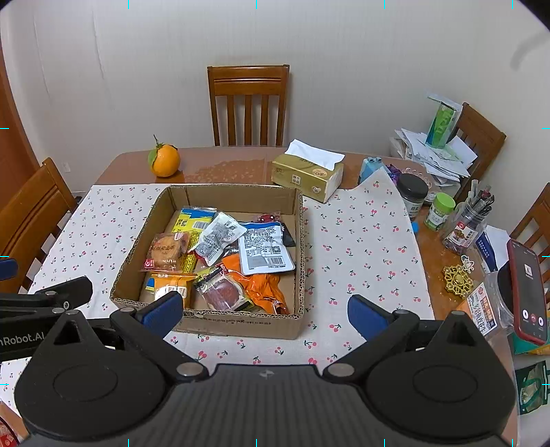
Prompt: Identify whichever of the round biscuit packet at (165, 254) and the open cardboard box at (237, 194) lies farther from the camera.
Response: the open cardboard box

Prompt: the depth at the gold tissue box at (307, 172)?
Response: 50.1 cm

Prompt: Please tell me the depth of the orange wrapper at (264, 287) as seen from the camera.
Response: 34.4 cm

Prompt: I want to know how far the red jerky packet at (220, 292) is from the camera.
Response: 34.1 cm

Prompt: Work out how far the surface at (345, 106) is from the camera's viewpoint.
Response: 114.3 cm

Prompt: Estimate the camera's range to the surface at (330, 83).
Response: 106.2 cm

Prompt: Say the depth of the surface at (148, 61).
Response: 98.3 cm

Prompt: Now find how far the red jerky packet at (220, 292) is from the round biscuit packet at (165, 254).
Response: 10.6 cm

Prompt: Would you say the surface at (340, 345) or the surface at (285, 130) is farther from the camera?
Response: the surface at (285, 130)

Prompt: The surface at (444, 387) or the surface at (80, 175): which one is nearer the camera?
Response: the surface at (444, 387)

